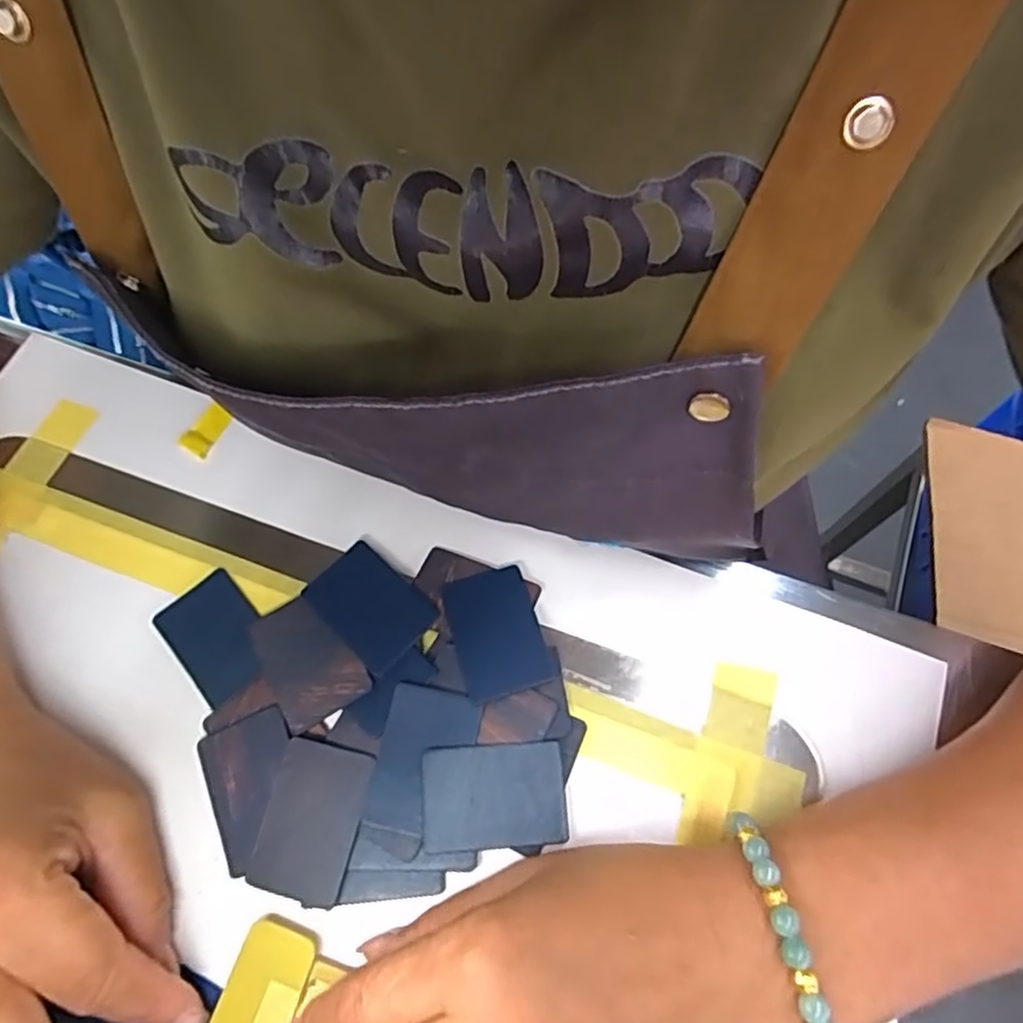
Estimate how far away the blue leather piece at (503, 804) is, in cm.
24.0
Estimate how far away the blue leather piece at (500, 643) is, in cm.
26.4
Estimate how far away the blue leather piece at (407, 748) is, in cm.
24.3
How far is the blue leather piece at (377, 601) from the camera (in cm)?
26.9
